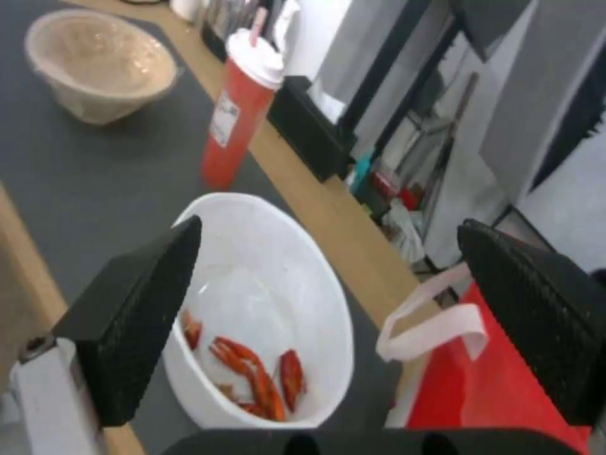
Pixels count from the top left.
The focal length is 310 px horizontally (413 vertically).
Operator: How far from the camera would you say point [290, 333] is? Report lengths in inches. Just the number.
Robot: 17.3
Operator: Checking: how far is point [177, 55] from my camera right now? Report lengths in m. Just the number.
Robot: 0.697
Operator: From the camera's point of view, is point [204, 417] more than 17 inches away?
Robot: nope
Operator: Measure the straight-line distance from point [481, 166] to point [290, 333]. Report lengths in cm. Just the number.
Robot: 270.3
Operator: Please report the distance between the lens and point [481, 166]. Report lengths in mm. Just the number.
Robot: 2607
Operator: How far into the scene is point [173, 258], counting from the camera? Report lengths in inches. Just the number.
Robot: 3.8
